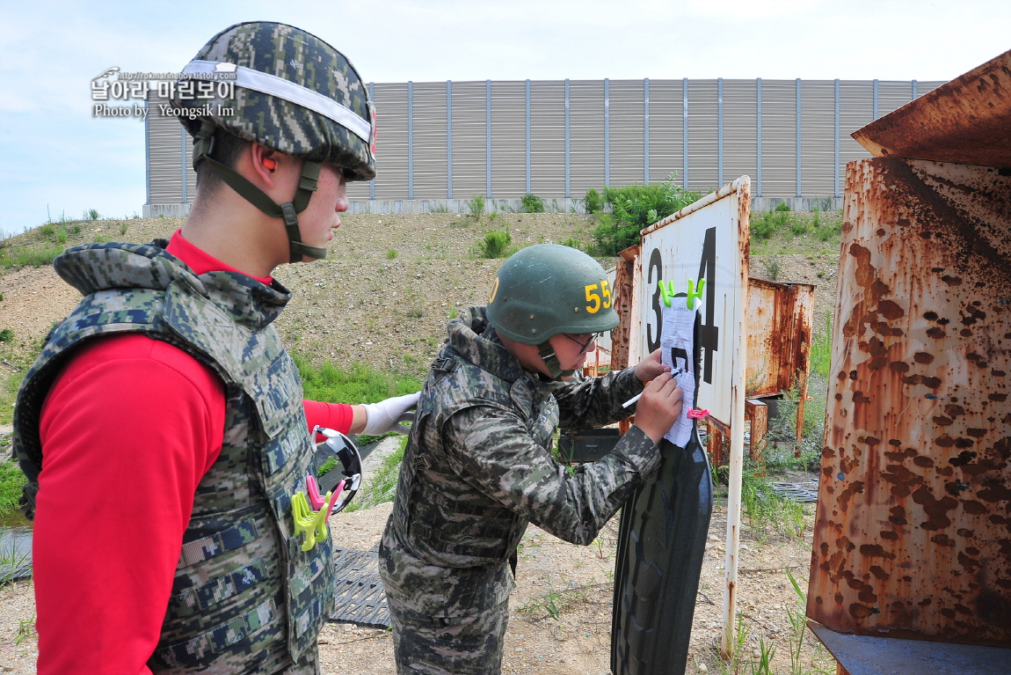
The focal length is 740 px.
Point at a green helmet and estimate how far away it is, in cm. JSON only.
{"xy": [280, 110], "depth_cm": 109.9}
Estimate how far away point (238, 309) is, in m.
1.038
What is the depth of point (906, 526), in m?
1.181
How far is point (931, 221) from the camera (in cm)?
114.7
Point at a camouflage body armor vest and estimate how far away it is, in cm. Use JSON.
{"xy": [429, 473], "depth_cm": 155.5}
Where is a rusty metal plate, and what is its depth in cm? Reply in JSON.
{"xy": [777, 335], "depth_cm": 453.0}
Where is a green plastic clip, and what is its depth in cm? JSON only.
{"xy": [310, 519], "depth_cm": 109.0}
